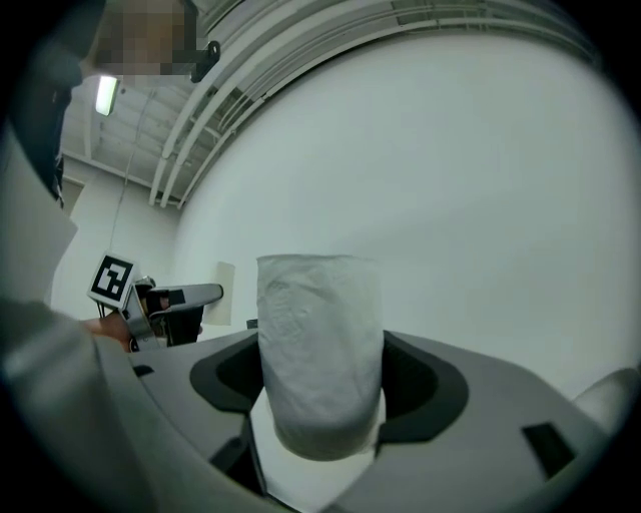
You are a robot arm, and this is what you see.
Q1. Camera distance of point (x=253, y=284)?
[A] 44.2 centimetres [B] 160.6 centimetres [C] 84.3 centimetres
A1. [A] 44.2 centimetres

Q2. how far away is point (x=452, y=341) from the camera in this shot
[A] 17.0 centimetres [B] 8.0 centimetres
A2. [A] 17.0 centimetres

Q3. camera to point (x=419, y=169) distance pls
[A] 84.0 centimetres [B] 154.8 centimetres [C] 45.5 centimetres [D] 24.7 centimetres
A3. [D] 24.7 centimetres

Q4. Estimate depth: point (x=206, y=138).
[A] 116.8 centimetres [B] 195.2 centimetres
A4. [A] 116.8 centimetres

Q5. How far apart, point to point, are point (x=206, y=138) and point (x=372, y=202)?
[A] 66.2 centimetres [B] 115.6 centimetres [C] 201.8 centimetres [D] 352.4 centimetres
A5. [C] 201.8 centimetres

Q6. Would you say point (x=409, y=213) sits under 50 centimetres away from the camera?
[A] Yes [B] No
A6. [A] Yes

